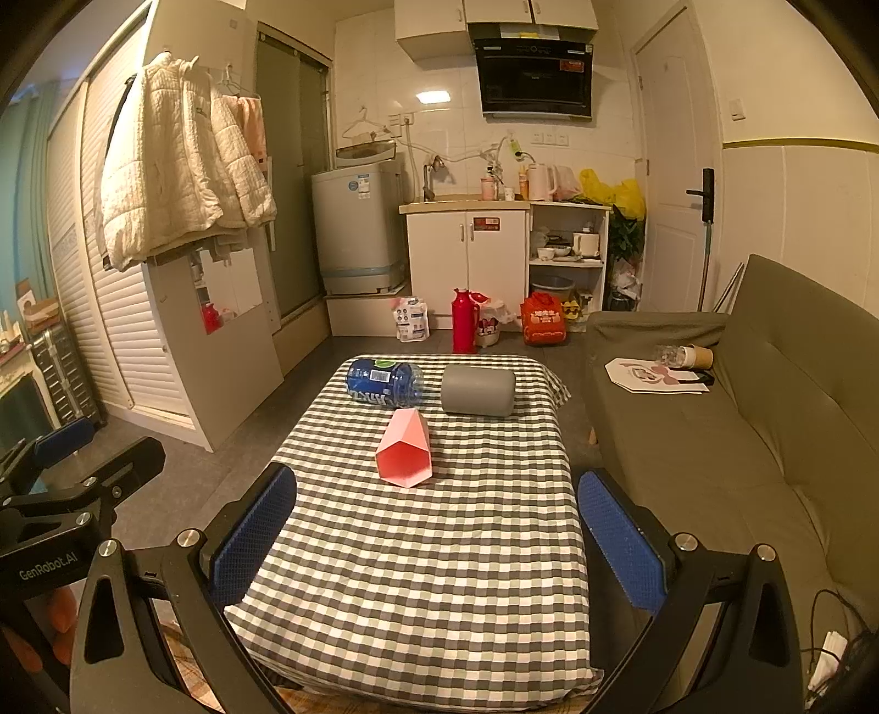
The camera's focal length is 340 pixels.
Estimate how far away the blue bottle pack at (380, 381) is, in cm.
54.1
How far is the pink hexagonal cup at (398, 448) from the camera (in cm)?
37.8
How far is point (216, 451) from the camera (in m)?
1.17
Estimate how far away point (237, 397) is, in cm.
132.5
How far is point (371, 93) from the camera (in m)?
1.80
